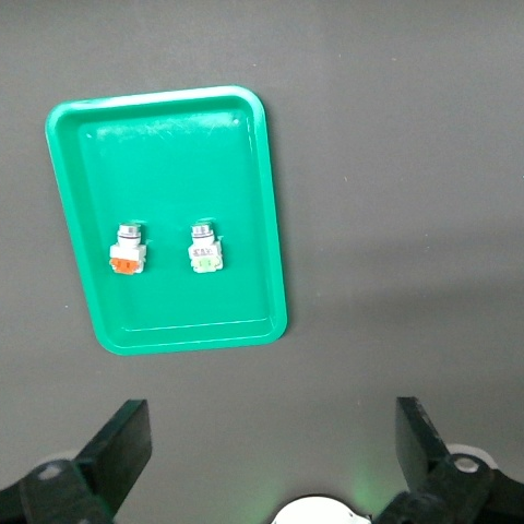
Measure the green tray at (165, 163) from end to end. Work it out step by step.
True span ≈ 33.3 cm
Edge pixels: (152, 93), (180, 351)
Span in pixels = √((180 - 152)² + (351 - 93)²) = 260 px
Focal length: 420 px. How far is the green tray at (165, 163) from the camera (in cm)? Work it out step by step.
Distance from the camera = focal length · true span / span in pixels = 420 · 33.3 / 260 = 53.8 cm
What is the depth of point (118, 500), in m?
0.12
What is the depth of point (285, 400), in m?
0.64
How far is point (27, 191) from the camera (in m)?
0.55
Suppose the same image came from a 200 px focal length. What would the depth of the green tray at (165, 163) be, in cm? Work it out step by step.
Distance from the camera = focal length · true span / span in pixels = 200 · 33.3 / 260 = 25.6 cm
